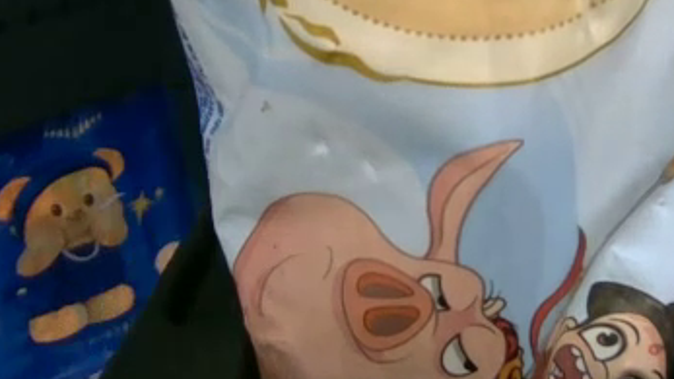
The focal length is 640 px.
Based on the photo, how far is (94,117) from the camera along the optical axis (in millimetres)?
355

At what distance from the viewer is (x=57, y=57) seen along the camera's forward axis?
458mm

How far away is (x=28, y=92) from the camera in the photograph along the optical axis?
44.7 cm

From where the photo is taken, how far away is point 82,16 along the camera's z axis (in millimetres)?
472

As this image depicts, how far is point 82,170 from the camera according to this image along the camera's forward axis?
0.334 metres

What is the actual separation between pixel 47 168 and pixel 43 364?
10.5cm

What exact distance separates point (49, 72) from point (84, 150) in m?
0.143

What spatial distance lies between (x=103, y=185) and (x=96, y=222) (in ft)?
0.068

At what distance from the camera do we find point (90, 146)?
0.342 metres

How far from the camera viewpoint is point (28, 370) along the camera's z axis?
28.3cm

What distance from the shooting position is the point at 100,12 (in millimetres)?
471

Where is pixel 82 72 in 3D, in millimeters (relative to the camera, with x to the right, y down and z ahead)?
(-174, -80, 448)

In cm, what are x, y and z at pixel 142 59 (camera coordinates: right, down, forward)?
(-13.3, -8.9, 44.6)

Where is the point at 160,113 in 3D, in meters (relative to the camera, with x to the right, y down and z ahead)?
(-0.094, -0.041, 0.348)

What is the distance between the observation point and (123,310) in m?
0.288

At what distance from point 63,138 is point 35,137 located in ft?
0.055
